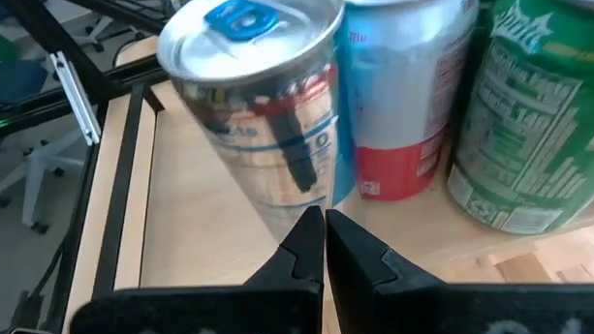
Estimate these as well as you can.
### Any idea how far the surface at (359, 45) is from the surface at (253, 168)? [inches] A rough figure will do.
roughly 2 inches

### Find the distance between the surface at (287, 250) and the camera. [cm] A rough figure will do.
Close to 7 centimeters.

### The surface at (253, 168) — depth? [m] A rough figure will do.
It's roughly 0.11 meters from the lens.

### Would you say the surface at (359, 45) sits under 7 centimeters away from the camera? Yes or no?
No.

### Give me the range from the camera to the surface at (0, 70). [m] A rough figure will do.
It's roughly 1.43 meters from the lens.

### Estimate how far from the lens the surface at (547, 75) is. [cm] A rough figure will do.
9 centimeters.

